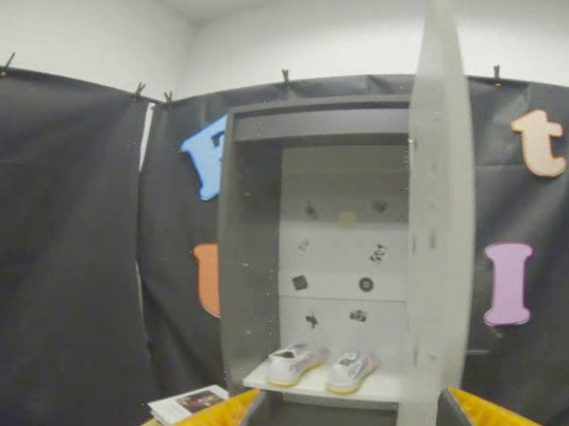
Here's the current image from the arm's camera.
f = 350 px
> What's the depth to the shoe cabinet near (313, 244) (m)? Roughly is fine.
~0.91 m.
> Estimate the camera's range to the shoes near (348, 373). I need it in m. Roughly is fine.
~0.63 m.
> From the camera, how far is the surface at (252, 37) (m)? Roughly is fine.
~1.70 m.
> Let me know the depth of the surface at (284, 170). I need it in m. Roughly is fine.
~0.97 m.
